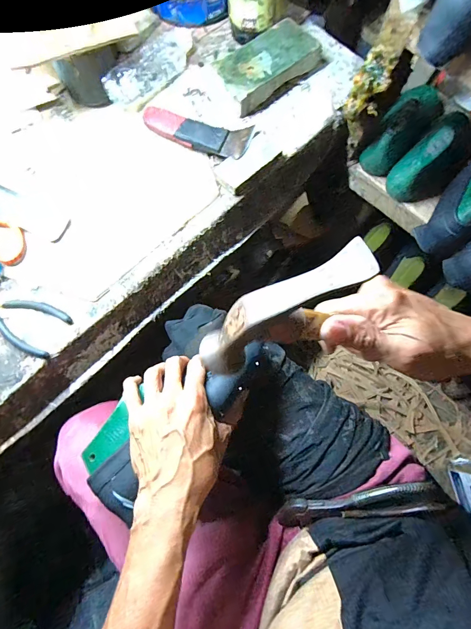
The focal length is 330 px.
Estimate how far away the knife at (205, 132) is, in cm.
52.8
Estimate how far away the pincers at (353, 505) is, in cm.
40.2
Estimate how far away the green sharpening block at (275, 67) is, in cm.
55.9
